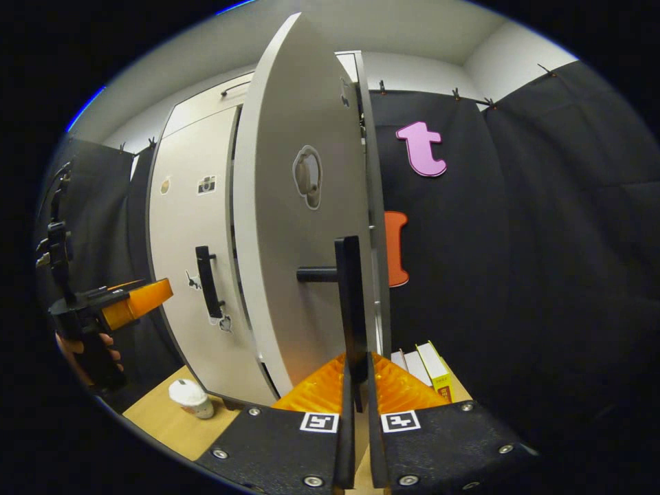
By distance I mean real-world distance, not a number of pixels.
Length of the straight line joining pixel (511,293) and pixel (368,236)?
82.4 centimetres
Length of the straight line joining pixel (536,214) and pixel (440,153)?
48.7 centimetres
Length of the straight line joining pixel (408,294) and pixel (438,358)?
37.1 centimetres
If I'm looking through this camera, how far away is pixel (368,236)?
31.1 centimetres
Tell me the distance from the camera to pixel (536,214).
55.8 centimetres
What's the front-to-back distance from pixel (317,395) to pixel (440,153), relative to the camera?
65.3 centimetres
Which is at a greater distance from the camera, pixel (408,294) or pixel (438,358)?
pixel (408,294)
